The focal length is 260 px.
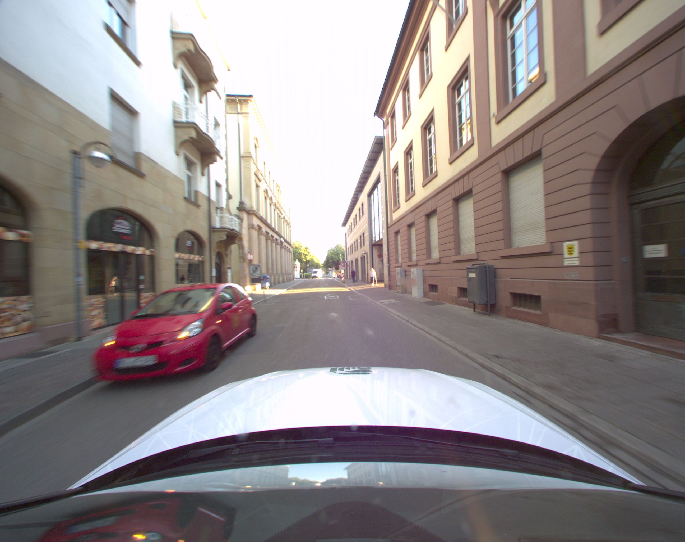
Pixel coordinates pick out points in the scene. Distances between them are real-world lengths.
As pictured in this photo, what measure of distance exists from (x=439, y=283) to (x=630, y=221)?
6.66 metres

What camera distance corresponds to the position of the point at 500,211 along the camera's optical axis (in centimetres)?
722

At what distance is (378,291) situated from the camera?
1796 centimetres

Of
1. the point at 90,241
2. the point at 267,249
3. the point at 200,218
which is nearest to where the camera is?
the point at 90,241

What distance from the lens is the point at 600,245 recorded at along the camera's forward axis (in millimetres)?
4924

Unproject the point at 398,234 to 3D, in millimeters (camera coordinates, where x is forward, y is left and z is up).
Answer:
(17508, -3527, 2332)

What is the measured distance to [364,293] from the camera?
1770cm

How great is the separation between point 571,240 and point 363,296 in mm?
11630

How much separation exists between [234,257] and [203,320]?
20.6 metres

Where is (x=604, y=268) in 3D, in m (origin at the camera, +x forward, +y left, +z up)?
(4.92, -4.94, 0.02)

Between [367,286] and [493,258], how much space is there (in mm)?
16743

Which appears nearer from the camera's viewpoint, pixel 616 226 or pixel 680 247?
pixel 680 247

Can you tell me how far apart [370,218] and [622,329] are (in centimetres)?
2398

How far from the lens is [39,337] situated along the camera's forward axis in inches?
221

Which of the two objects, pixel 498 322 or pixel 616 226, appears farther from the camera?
pixel 498 322

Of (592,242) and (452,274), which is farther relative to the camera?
(452,274)

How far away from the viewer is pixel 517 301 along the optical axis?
6.92 m

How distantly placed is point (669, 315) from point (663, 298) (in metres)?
0.30

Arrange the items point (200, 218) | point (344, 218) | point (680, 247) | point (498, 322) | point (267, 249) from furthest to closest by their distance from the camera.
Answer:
point (344, 218) → point (267, 249) → point (200, 218) → point (498, 322) → point (680, 247)

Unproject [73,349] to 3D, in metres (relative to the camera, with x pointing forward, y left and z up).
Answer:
(5.58, 5.97, -1.72)

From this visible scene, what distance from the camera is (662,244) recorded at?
5.28 m

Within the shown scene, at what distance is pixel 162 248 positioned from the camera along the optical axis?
1006 centimetres

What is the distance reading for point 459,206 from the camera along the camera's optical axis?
978 centimetres
